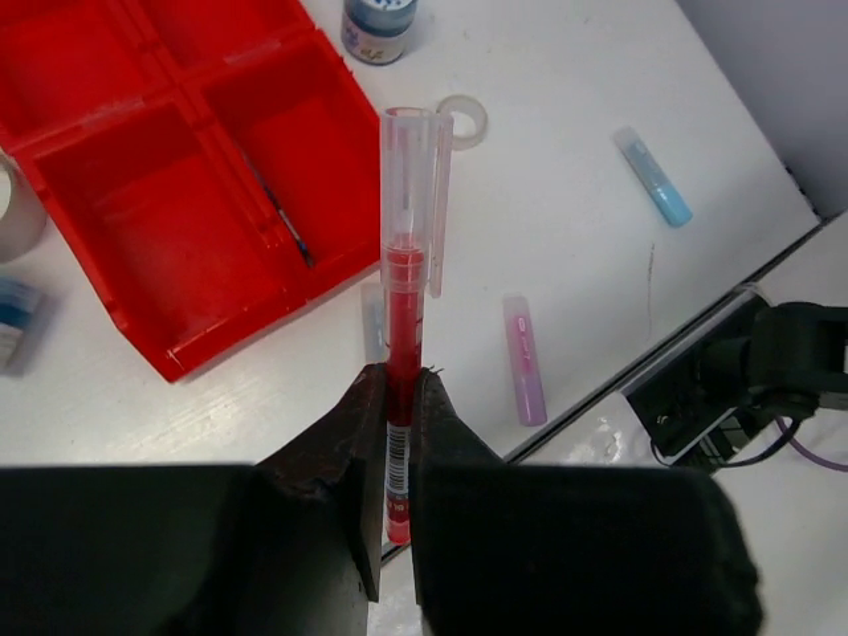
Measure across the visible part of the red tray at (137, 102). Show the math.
Actual size ≈ 23.8 cm
Edge pixels: (52, 216), (328, 43)
Apparent size = √((328 - 52)² + (216 - 43)²) = 326 px
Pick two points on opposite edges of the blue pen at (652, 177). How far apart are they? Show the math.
Actual size ≈ 12.0 cm
Edge pixels: (621, 130), (684, 225)
Apparent size = √((684 - 621)² + (225 - 130)²) = 114 px
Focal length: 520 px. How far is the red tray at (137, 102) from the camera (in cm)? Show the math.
Distance = focal length · actual size / apparent size = 520 · 23.8 / 326 = 38.0 cm
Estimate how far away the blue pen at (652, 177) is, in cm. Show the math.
Distance = focal length · actual size / apparent size = 520 · 12.0 / 114 = 54.7 cm
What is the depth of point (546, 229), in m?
0.511
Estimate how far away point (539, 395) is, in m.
0.468
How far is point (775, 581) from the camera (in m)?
0.502
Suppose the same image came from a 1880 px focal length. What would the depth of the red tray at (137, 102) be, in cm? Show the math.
Distance = focal length · actual size / apparent size = 1880 · 23.8 / 326 = 137.3 cm
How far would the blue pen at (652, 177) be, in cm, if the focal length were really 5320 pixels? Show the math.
Distance = focal length · actual size / apparent size = 5320 · 12.0 / 114 = 560.0 cm
